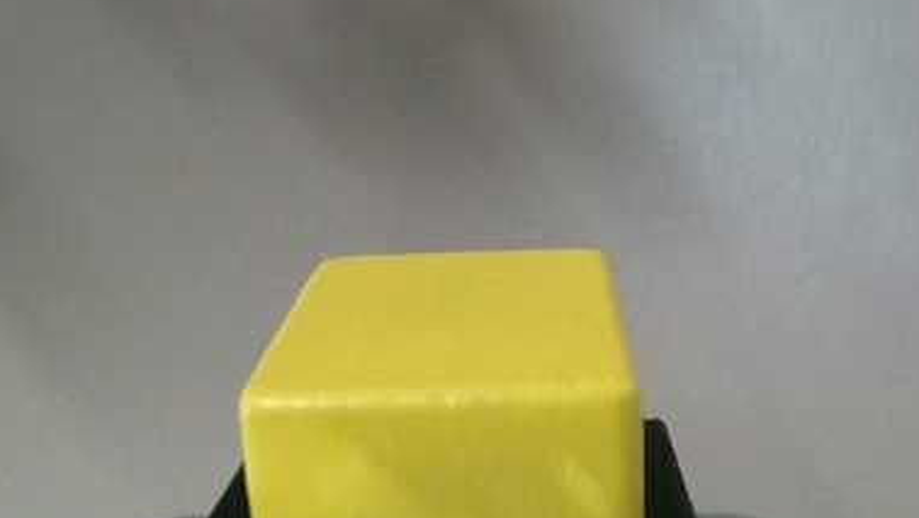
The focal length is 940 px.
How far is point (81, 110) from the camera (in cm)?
32.2
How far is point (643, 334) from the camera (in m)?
0.32
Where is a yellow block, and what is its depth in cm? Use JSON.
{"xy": [443, 409], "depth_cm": 11.4}
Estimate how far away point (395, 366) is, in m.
0.12
